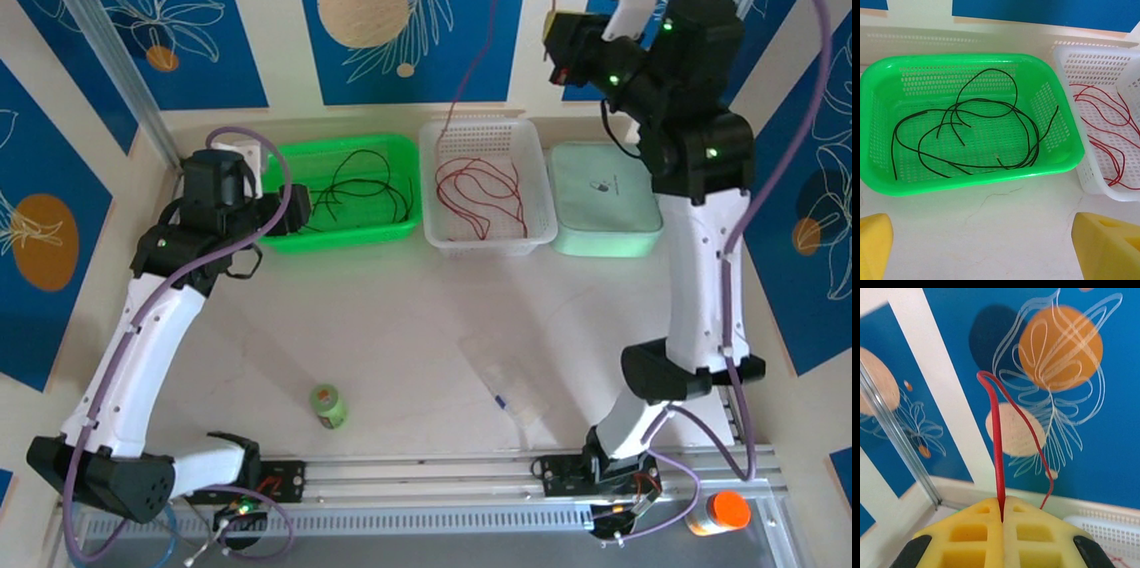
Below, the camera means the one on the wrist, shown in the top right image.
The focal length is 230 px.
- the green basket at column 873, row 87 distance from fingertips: 38.6 cm
